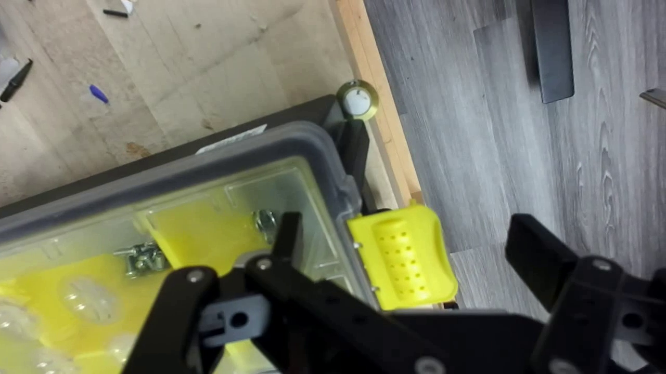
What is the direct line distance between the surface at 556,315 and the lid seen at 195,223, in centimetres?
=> about 13.7 cm
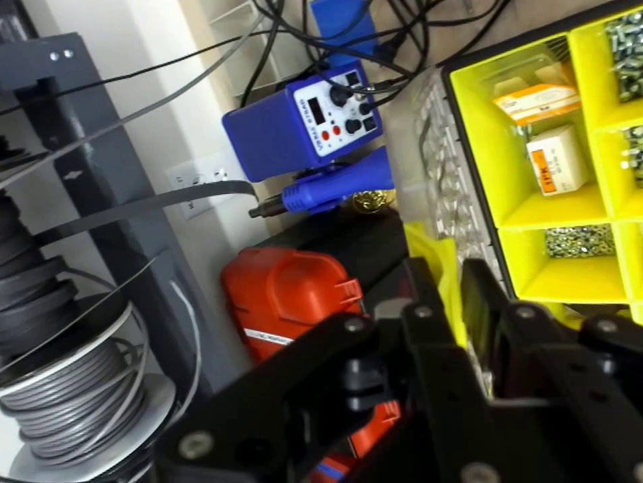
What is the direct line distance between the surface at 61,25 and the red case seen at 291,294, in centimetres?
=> about 45.0 cm
